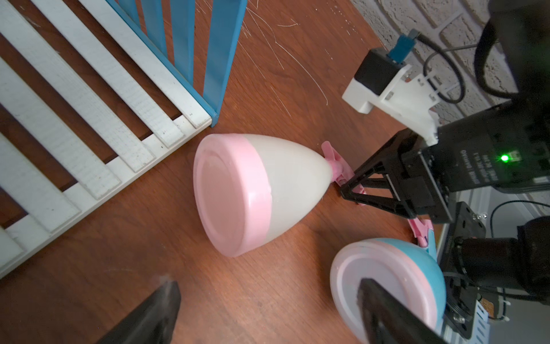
Question: Give me the range from the camera to the spot at pixel x=269, y=276. Measure in cm. Roughly is fine. Reply in plain English.
Answer: The spot at pixel x=269, y=276 sits 19 centimetres from the camera.

Question: Camera distance of the spot at pixel x=75, y=160? Measure in cm. Roughly is fine. Reply in plain English.
Answer: From where the picture was taken, the spot at pixel x=75, y=160 is about 15 centimetres away.

Question: What's the spatial distance between the spot at pixel x=75, y=160 and the spot at pixel x=239, y=13? Measure in cm. Roughly is fine. Reply in plain English.
Answer: Measured point to point, the spot at pixel x=75, y=160 and the spot at pixel x=239, y=13 are 15 centimetres apart.

Question: camera to the spot at pixel x=140, y=202 distance pls
Measure in cm. Roughly is fine. Reply in plain English.
Answer: The range from the camera to the spot at pixel x=140, y=202 is 17 centimetres.

Question: is the spot at pixel x=385, y=148 more distant from the lens than the spot at pixel x=495, y=184
Answer: yes

Question: Which is closer: the spot at pixel x=239, y=13, the spot at pixel x=163, y=113? Reply in plain English.
Answer: Out of the spot at pixel x=239, y=13 and the spot at pixel x=163, y=113, closest to the camera is the spot at pixel x=239, y=13.

Question: Roughly how far is the spot at pixel x=163, y=113 from the spot at pixel x=385, y=148 in the actual scene? Measure in cm. Roughly is fine. Reply in plain English.
Answer: The distance from the spot at pixel x=163, y=113 to the spot at pixel x=385, y=148 is 23 centimetres.

